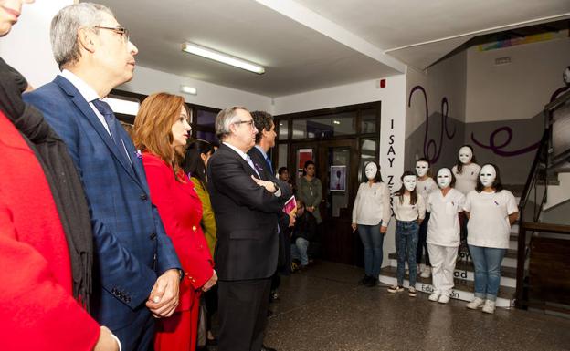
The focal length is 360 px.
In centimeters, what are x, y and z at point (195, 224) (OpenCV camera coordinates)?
(-42, 23, 172)

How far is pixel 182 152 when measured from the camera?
1755 millimetres

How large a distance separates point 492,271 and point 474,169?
1762mm

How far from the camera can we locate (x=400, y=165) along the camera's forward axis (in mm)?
5520

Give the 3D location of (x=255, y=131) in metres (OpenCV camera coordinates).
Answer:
(-0.18, -0.26, 2.13)

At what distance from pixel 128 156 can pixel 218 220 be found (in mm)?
968

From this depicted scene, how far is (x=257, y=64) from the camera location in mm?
5324

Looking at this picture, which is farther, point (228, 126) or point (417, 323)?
point (417, 323)

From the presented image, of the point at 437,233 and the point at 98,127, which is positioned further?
the point at 437,233

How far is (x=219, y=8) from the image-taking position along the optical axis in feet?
11.7

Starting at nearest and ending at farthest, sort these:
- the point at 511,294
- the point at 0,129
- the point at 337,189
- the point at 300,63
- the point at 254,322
the point at 0,129
the point at 254,322
the point at 511,294
the point at 300,63
the point at 337,189

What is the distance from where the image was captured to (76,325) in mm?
591

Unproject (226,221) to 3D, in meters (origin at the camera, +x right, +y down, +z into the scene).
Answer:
(-0.32, 0.25, 1.97)

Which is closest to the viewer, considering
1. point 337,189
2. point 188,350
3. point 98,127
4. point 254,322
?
point 98,127

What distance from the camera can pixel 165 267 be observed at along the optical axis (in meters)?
1.14

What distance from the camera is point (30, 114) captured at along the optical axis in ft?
2.22

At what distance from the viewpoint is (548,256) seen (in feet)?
13.1

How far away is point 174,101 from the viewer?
64.2 inches

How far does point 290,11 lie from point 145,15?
1.51m

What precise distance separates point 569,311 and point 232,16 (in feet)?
15.1

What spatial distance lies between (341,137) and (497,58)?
4.04 m

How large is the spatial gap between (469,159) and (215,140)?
4069 millimetres

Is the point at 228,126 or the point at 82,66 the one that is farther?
the point at 228,126
